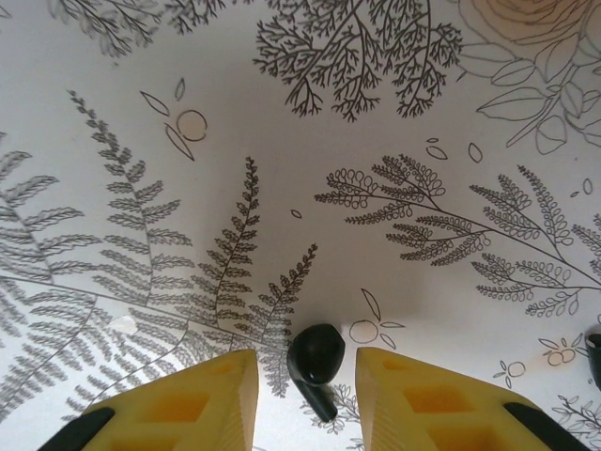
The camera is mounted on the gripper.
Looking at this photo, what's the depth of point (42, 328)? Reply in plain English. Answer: Close to 10.0 cm.
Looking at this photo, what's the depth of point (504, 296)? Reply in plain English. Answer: Close to 10.7 cm.
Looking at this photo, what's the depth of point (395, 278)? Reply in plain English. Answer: Close to 10.3 cm.
